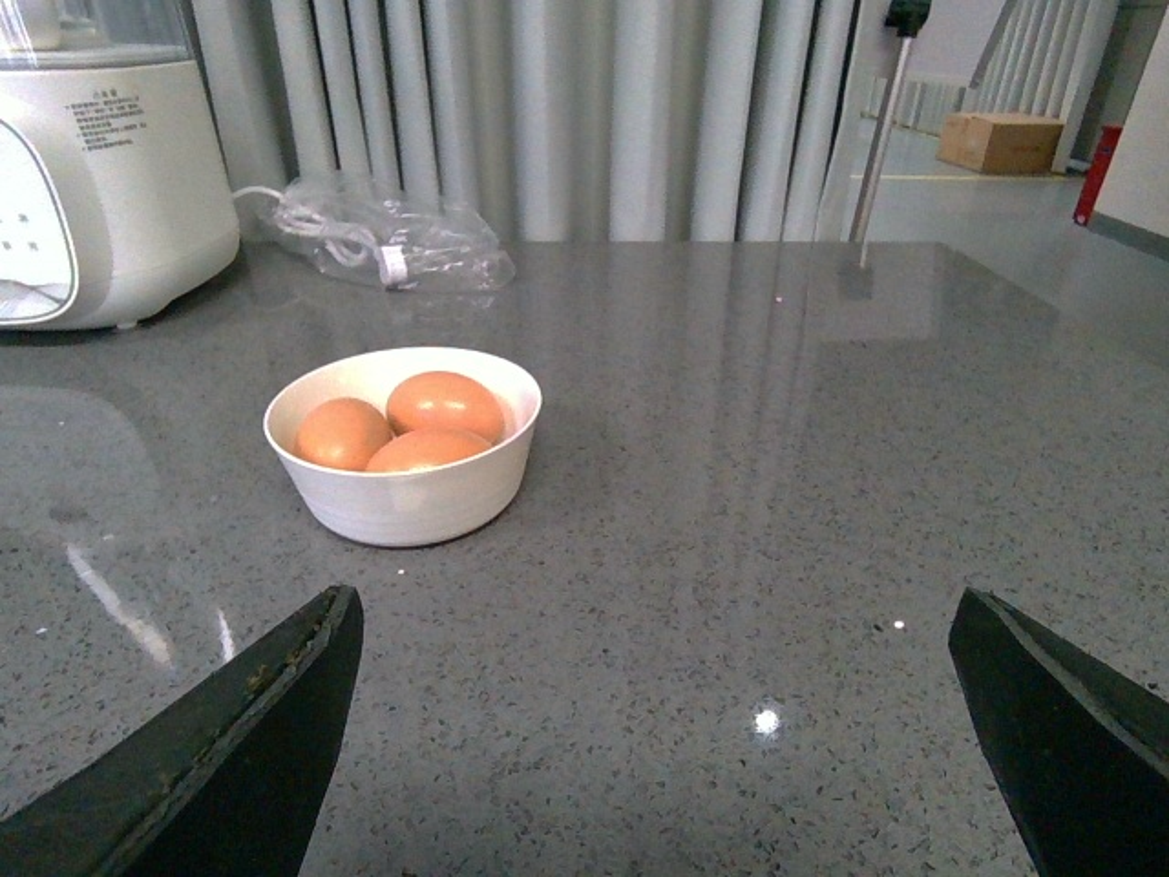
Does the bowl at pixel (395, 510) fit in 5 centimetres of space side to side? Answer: no
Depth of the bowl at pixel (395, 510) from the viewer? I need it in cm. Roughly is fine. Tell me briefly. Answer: Close to 29 centimetres.
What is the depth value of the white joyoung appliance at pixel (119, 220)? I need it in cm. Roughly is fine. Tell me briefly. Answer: 47 centimetres.
